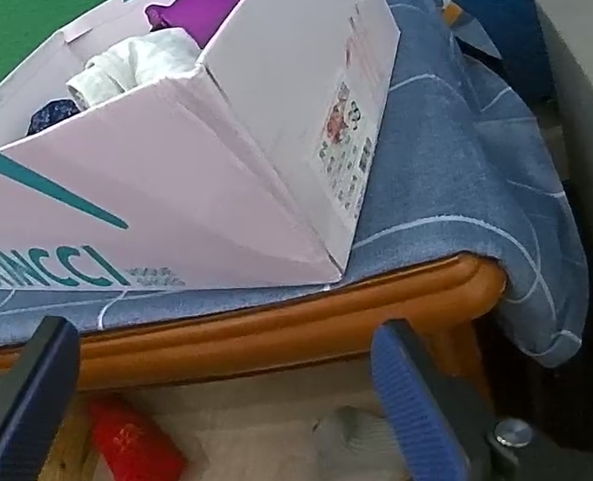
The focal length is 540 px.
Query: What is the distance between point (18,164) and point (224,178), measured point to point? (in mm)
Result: 104
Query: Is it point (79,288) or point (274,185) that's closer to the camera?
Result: point (274,185)
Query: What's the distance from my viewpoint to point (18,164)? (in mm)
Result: 224
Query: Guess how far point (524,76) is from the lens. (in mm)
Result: 569
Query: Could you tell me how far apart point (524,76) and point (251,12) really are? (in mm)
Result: 481
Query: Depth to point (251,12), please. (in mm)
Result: 196
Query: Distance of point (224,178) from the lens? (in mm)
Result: 200
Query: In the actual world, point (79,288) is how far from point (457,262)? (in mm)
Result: 223
